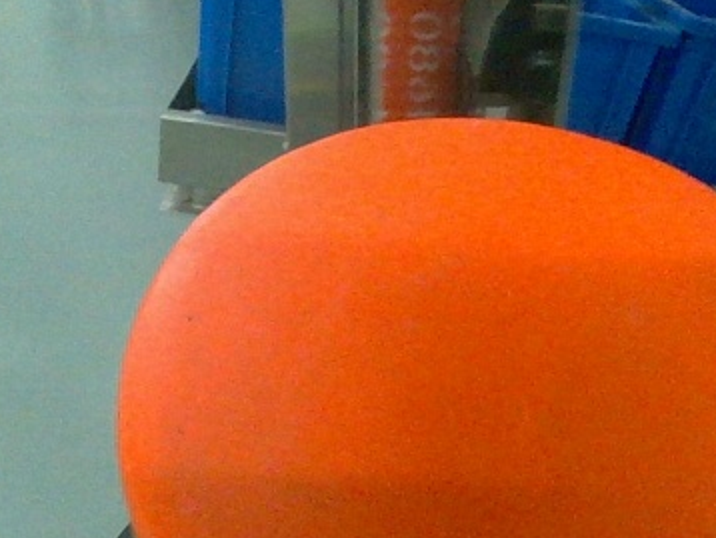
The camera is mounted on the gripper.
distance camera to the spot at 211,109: 84.1 centimeters.
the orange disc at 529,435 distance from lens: 6.6 centimeters.
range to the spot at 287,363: 7.0 centimeters.
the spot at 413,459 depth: 6.5 centimeters.
